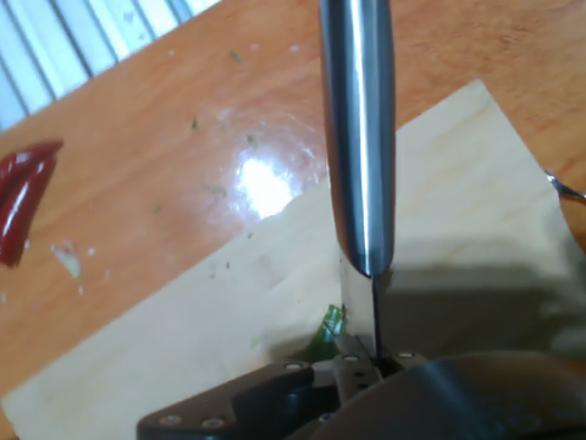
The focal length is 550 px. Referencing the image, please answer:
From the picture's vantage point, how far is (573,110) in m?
0.329

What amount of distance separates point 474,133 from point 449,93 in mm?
32

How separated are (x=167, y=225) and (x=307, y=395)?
22.0 centimetres

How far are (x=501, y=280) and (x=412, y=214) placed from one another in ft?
0.196

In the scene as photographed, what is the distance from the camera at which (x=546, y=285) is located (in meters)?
0.310

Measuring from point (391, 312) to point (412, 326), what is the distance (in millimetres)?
14

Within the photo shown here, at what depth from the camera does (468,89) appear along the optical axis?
0.318 metres

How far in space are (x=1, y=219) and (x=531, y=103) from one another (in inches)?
12.66

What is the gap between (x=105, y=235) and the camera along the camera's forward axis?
13.22 inches

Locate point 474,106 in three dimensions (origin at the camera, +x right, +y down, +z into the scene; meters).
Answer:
(0.102, -0.063, 0.317)

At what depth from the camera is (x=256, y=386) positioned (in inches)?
4.92

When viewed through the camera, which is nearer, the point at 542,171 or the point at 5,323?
the point at 542,171

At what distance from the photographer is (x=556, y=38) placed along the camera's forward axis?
33.1 cm

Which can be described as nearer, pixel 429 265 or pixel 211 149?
pixel 429 265

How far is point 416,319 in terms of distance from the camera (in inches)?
12.29

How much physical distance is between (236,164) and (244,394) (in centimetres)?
22.7

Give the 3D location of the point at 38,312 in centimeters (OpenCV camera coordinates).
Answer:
(-15.8, 5.7, 33.6)

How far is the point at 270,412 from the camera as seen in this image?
12.6 cm

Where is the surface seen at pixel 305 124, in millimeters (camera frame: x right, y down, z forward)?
(8, -58, 334)

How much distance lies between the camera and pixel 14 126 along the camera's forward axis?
34.0 centimetres

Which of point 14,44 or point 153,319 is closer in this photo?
point 153,319
